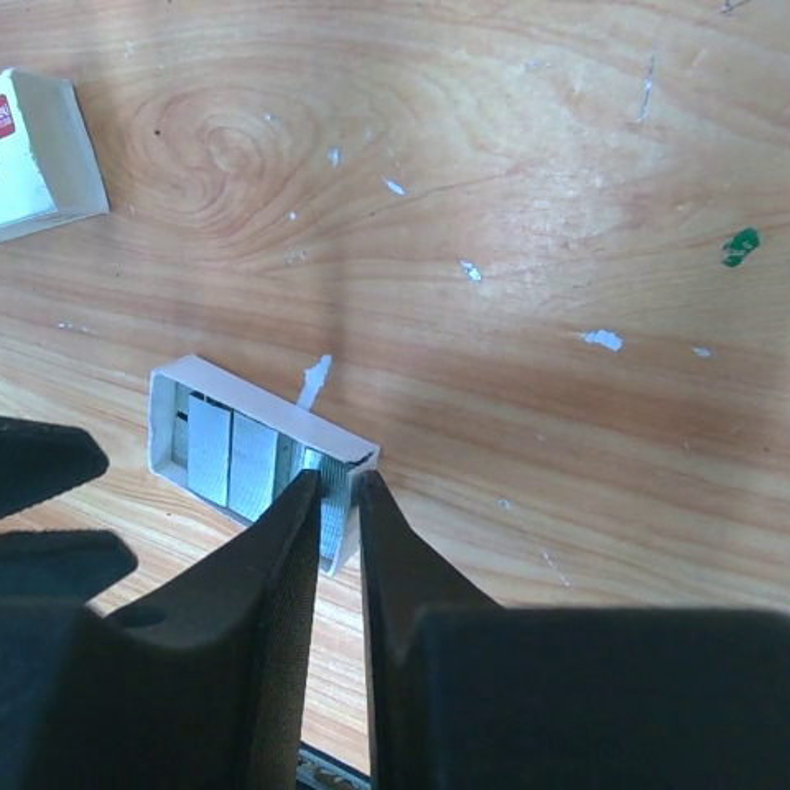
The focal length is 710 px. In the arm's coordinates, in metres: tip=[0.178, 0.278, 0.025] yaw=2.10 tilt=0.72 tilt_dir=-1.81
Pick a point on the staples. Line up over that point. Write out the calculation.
Staples: pixel (227, 453)
Spot straight below the gripper: (369, 463)
Gap right in the image ≈ -0.029 m
Gap up in the image ≈ 0.000 m
Image right, in the arm's axes = (cos(yaw), sin(yaw)) = (cos(2.10), sin(2.10)) = (-0.505, 0.863)
Image up, in the arm's axes = (-sin(yaw), cos(yaw)) = (-0.863, -0.505)
Move = gap right · image right + gap up · image up = -0.029 · (-0.505, 0.863) + 0.000 · (-0.863, -0.505) = (0.015, -0.025) m
New position = tip + move = (0.178, 0.278) + (0.015, -0.025) = (0.193, 0.253) m
Length of the move = √(0.015² + (-0.025)²) = 0.029 m
Lined up to begin with (within 0.02 m)? 0.029 ≥ 0.02, so no
